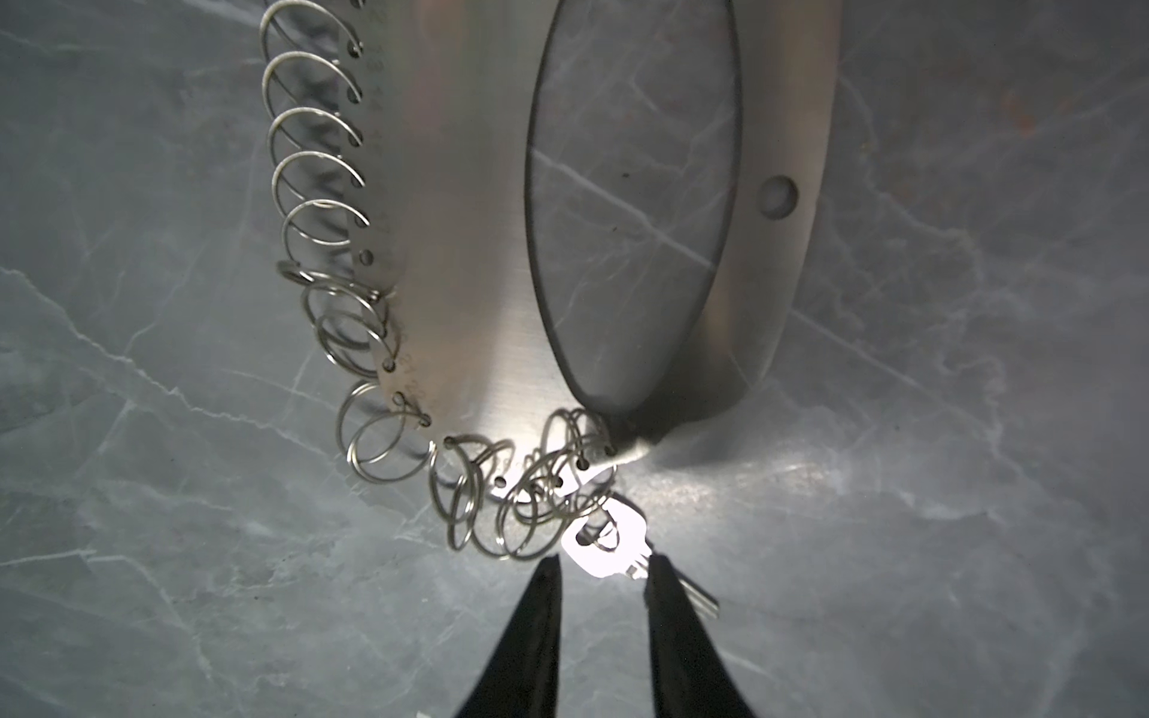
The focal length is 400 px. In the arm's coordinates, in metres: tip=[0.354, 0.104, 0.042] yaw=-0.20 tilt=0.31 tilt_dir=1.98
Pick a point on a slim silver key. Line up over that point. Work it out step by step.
Slim silver key: pixel (620, 551)
Spot straight below the gripper: (614, 502)
Gap right in the image ≈ 0.002 m
Gap up in the image ≈ -0.017 m
Image right, in the arm's axes = (cos(yaw), sin(yaw)) = (cos(-0.20), sin(-0.20)) = (0.980, -0.199)
Image up, in the arm's axes = (-sin(yaw), cos(yaw)) = (0.199, 0.980)
Move = gap right × image right + gap up × image up = 0.002 × (0.980, -0.199) + (-0.017) × (0.199, 0.980) = (-0.001, -0.017) m
Goal = tip + move = (0.354, 0.104) + (-0.001, -0.017) = (0.353, 0.087) m
Length of the move = √((-0.001)² + (-0.017)²) = 0.017 m
Lined up already (within 0.02 m)? 0.017 < 0.02, so yes
